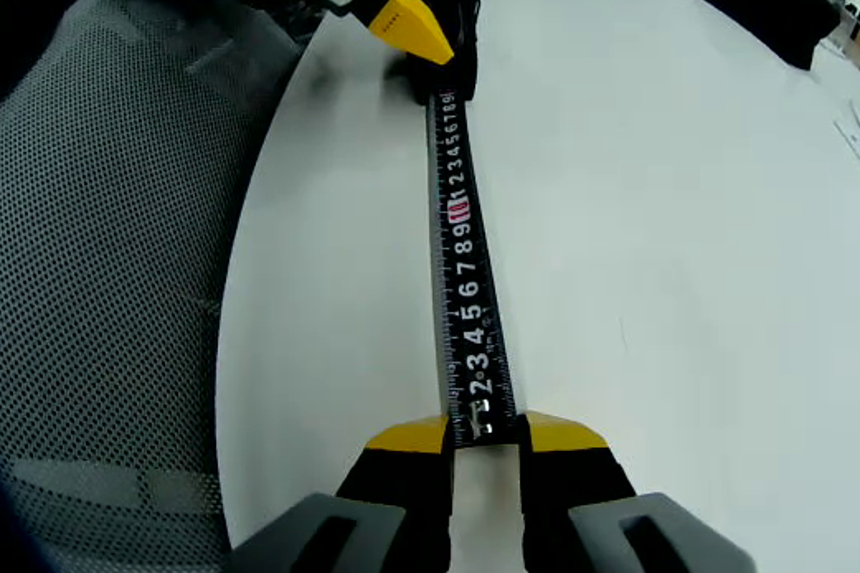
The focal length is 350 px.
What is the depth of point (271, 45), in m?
0.253
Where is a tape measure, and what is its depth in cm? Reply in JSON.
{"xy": [474, 367], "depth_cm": 12.5}
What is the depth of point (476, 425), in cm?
11.2
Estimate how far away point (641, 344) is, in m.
0.134
